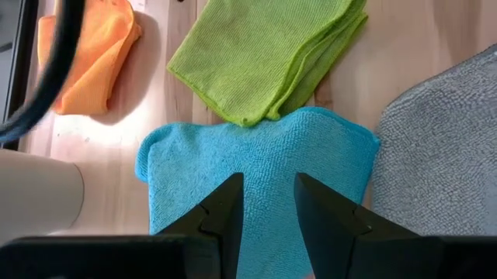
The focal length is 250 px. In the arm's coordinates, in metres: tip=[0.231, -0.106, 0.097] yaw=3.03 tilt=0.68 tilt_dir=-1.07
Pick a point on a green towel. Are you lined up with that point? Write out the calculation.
Green towel: at (262, 46)
Going straight down, the gripper lands at: (319, 187)
Offset right in the image ≈ -0.035 m
Offset up in the image ≈ 0.119 m
Image right, in the arm's axes = (cos(yaw), sin(yaw)) = (cos(3.03), sin(3.03)) = (-0.994, 0.111)
Image up, in the arm's axes = (-sin(yaw), cos(yaw)) = (-0.111, -0.994)
Move = offset right * image right + offset up * image up = -0.035 * (-0.994, 0.111) + 0.119 * (-0.111, -0.994) = (0.022, -0.122) m
New position = tip + move = (0.231, -0.106) + (0.022, -0.122) = (0.253, -0.228) m
Length of the move = sqrt(0.022^2 + (-0.122)^2) = 0.124 m
Lined up (within 0.02 m)? 0.124 >= 0.02, so no
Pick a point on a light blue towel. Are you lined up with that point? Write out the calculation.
Light blue towel: at (313, 143)
Going straight down, the gripper lands at: (319, 187)
Offset right in the image ≈ 0.006 m (as if seen from straight overhead; perspective puts the point's pixel left of the landing spot)
Offset up in the image ≈ 0.028 m
Image right, in the arm's axes = (cos(yaw), sin(yaw)) = (cos(3.03), sin(3.03)) = (-0.994, 0.111)
Image up, in the arm's axes = (-sin(yaw), cos(yaw)) = (-0.111, -0.994)
Move = offset right * image right + offset up * image up = 0.006 * (-0.994, 0.111) + 0.028 * (-0.111, -0.994) = (-0.009, -0.027) m
New position = tip + move = (0.231, -0.106) + (-0.009, -0.027) = (0.222, -0.133) m
Length of the move = sqrt((-0.009)^2 + (-0.027)^2) = 0.028 m
Lined up (within 0.02 m)? 0.028 >= 0.02, so no
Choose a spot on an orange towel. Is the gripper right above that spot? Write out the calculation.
Orange towel: at (111, 31)
Going straight down, the gripper lands at: (319, 187)
Offset right in the image ≈ -0.241 m
Offset up in the image ≈ 0.193 m
Image right, in the arm's axes = (cos(yaw), sin(yaw)) = (cos(3.03), sin(3.03)) = (-0.994, 0.111)
Image up, in the arm's axes = (-sin(yaw), cos(yaw)) = (-0.111, -0.994)
Move = offset right * image right + offset up * image up = -0.241 * (-0.994, 0.111) + 0.193 * (-0.111, -0.994) = (0.218, -0.219) m
New position = tip + move = (0.231, -0.106) + (0.218, -0.219) = (0.449, -0.325) m
Length of the move = sqrt(0.218^2 + (-0.219)^2) = 0.309 m
Lined up (within 0.02 m)? 0.309 >= 0.02, so no
